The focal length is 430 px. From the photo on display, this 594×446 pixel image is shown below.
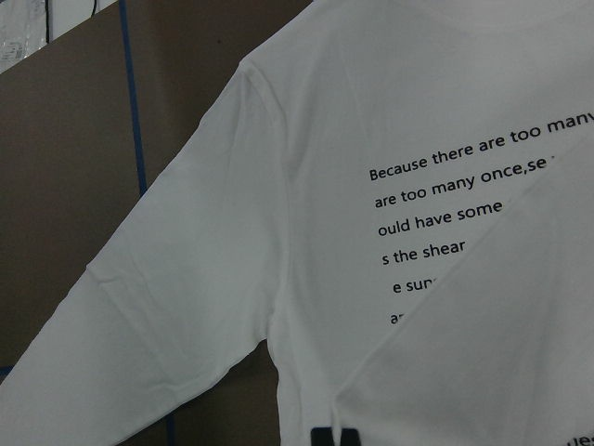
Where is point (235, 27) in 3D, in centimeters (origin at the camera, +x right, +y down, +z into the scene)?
(-6.2, -19.2, 42.5)

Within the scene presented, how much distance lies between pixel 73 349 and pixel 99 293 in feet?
0.237

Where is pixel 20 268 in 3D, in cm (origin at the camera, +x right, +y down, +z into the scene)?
(-34.3, 5.9, 53.0)

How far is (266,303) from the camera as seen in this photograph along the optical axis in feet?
1.232

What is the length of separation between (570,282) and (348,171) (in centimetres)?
17.6

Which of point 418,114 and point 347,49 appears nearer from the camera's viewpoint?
point 418,114

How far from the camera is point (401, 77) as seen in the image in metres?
0.346

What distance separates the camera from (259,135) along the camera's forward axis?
15.72 inches

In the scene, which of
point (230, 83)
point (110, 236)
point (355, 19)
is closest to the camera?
point (355, 19)

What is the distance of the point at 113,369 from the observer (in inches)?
17.53

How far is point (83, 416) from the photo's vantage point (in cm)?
45.6

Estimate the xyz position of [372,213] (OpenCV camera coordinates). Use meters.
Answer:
(0.060, -0.007, 0.344)

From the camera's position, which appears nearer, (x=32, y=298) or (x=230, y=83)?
(x=230, y=83)

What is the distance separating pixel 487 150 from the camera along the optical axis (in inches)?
12.27

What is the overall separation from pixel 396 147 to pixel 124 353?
337 millimetres

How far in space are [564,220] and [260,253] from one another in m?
0.236

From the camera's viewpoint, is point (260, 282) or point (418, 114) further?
point (260, 282)

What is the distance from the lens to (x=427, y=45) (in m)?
0.339

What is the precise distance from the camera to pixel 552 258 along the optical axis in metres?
0.284

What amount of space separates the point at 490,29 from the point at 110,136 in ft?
1.294

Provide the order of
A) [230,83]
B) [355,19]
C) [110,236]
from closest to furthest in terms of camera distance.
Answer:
[355,19], [230,83], [110,236]

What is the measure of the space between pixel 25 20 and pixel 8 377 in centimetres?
61.4

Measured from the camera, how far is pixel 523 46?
1.012 ft
